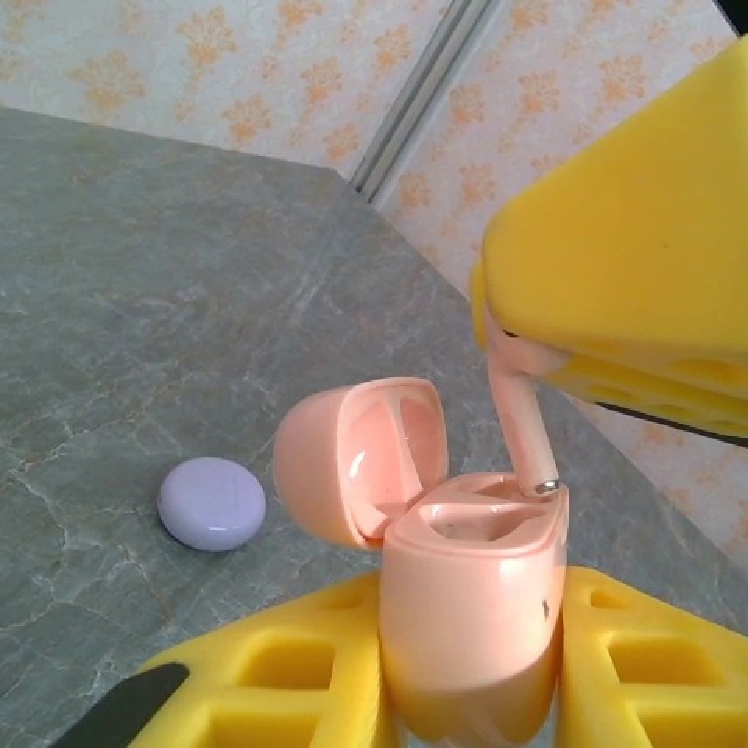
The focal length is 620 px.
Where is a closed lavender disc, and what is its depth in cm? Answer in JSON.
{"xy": [212, 502], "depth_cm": 28.4}
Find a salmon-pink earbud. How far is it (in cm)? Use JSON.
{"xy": [515, 398], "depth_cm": 8.9}
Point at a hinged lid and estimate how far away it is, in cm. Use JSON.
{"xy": [357, 458], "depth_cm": 7.8}
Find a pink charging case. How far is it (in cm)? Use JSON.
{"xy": [476, 608], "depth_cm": 6.5}
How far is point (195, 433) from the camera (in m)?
0.334
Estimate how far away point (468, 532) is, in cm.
8.0
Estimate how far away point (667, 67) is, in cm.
62.1
